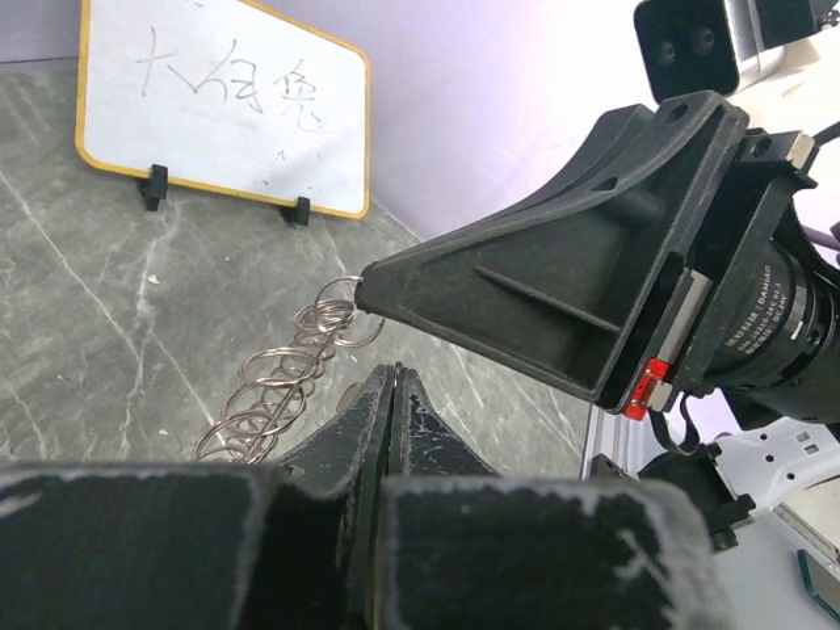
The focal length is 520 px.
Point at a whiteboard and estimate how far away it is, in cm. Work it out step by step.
Position in the image: (223, 92)
Opposite edges: (80, 68), (367, 121)
Apparent span = √((367 − 80)² + (121 − 68)²) = 292 px
True span ≈ 29.5 cm
Distance = focal length × true span ÷ apparent span = 520 × 29.5 ÷ 292 = 52.5 cm
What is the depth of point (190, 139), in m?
0.489
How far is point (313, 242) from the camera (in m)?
0.577
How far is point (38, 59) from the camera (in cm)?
53.0
